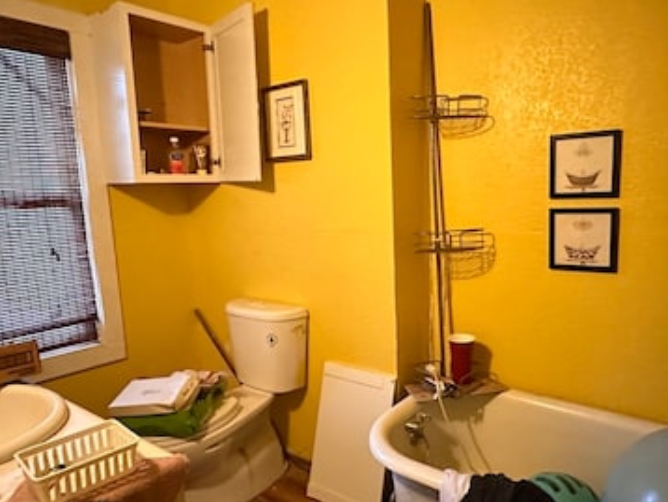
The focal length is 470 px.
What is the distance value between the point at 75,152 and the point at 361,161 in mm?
1334

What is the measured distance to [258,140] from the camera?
6.99ft

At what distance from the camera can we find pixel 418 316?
209cm

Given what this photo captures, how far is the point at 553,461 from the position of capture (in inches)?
67.4

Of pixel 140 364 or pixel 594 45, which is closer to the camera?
pixel 594 45

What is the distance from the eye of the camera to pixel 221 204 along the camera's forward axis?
254 cm

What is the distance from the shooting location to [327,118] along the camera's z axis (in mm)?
2038

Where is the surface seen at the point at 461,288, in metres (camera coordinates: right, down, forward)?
(0.57, 0.17, 2.04)

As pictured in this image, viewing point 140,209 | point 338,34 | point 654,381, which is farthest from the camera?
point 140,209

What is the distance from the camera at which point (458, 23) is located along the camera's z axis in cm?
192

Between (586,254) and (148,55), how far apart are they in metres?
2.16

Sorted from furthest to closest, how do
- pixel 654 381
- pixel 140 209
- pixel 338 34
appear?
pixel 140 209 → pixel 338 34 → pixel 654 381

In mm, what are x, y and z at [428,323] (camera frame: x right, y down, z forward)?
(446, 338, 2133)

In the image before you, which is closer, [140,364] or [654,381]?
[654,381]

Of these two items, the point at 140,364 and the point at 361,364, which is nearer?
the point at 361,364

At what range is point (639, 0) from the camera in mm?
1521

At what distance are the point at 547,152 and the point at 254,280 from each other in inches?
59.1

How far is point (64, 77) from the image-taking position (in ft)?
7.36

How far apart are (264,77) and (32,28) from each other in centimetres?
96

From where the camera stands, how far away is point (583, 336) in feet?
5.68

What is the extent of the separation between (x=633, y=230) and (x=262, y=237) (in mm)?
1614

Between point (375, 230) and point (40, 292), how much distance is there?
153 centimetres

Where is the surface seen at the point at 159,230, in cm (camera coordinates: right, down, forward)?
(-90, -10, 258)
